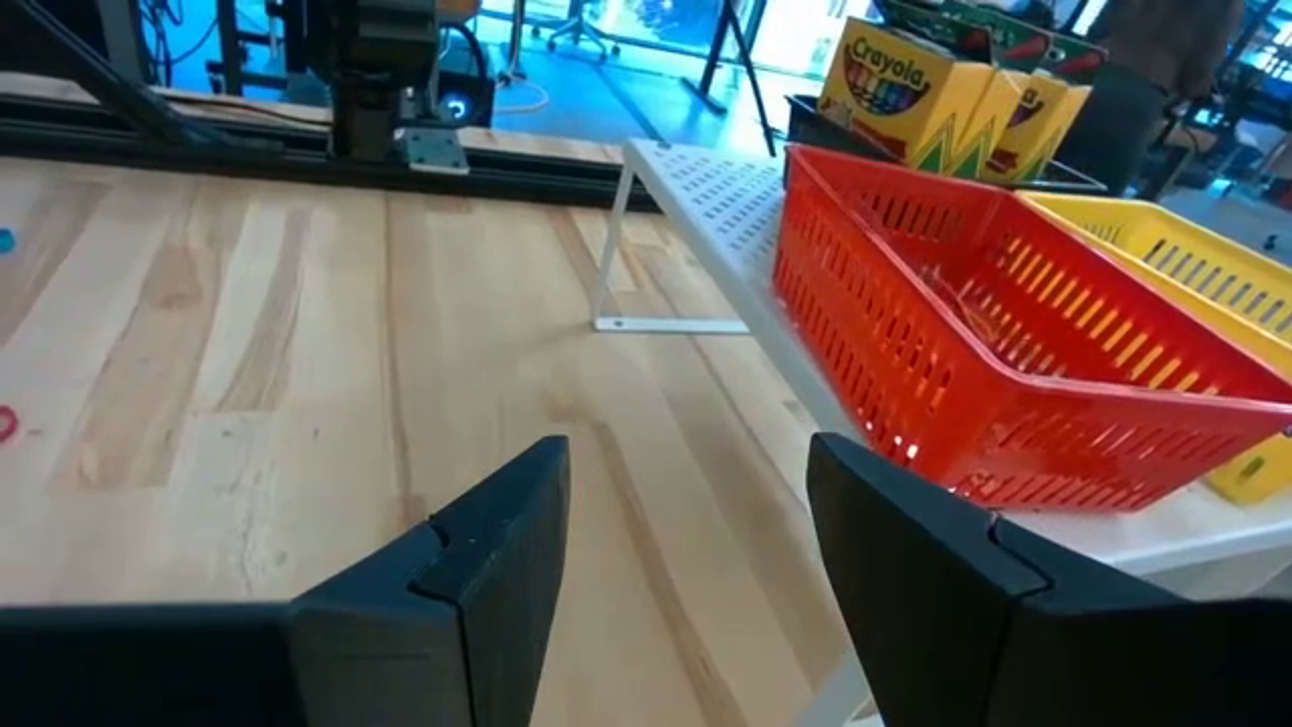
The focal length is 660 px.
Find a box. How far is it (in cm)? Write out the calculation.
Position in the image: (921, 99)
Edges: (833, 58), (1007, 119)
Size in the image = √((1007 − 833)² + (119 − 58)²) = 184 px
Real size ≈ 8.7 cm
Depth = focal length × real size / size in the image = 660 × 8.7 / 184 = 31.2 cm
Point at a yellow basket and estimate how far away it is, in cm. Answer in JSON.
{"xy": [1232, 285], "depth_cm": 30.3}
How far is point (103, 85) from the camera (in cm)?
46.0
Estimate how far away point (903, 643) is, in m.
0.08
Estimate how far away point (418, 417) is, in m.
0.36
